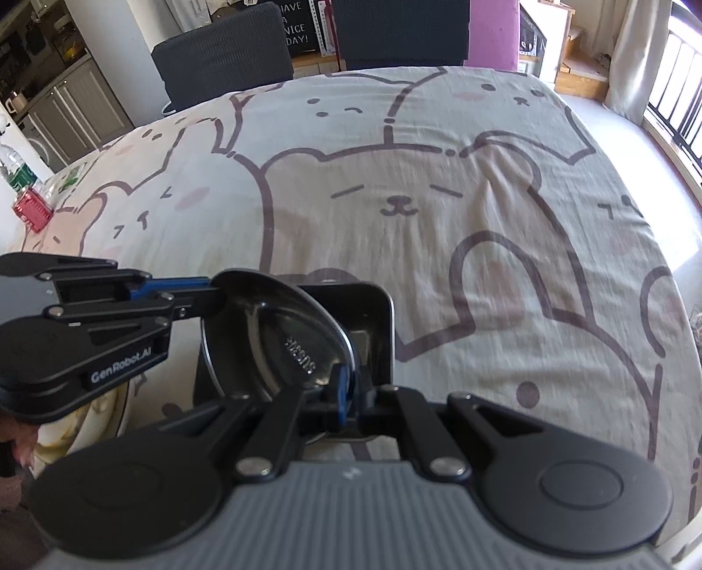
Which one is closer up, the spot at pixel (166, 415) or the spot at pixel (129, 368)?
Answer:
spot at pixel (129, 368)
Which one is closer up, the spot at pixel (456, 327) or the spot at pixel (519, 397)?
Answer:
spot at pixel (519, 397)
Which one is closer up, the spot at pixel (258, 292) or the spot at pixel (513, 73)?
Answer:
spot at pixel (258, 292)
How far are the spot at pixel (258, 292) and the spot at pixel (519, 397) from each other? I need it in mm. Just the number.
Answer:
200
Would the spot at pixel (317, 402) be more than 130 mm from the camera in this shot? Return a boolean.
Answer:
false
